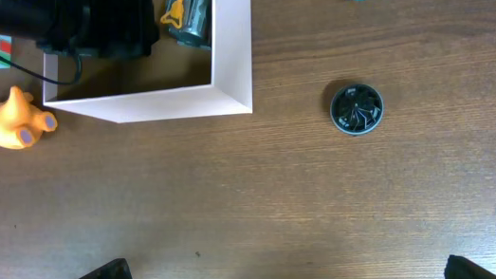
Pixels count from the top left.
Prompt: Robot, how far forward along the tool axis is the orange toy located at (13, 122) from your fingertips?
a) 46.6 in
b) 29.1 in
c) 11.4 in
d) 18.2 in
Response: c) 11.4 in

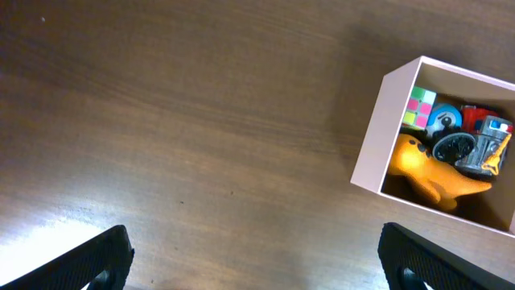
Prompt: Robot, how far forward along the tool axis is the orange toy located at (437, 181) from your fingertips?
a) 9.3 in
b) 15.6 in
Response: a) 9.3 in

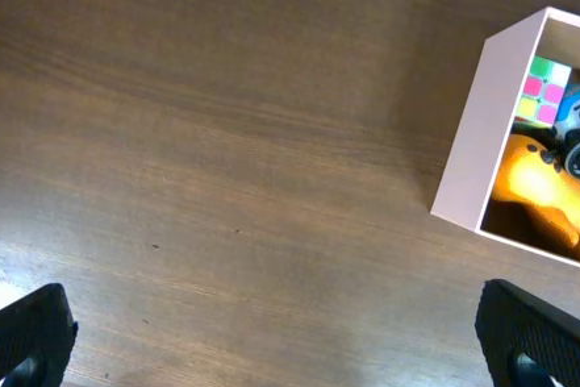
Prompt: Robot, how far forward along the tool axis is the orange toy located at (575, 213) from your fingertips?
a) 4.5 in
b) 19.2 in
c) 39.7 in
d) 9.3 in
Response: d) 9.3 in

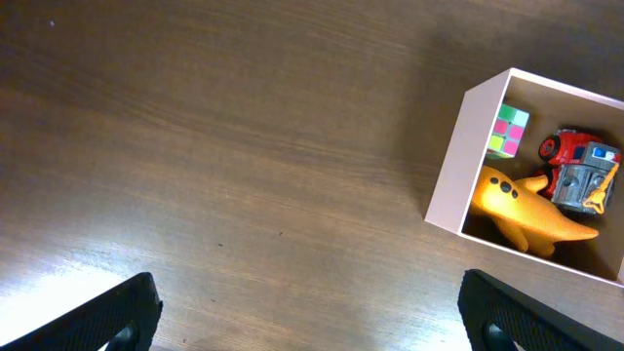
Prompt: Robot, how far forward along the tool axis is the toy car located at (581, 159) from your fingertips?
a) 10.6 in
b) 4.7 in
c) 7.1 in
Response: a) 10.6 in

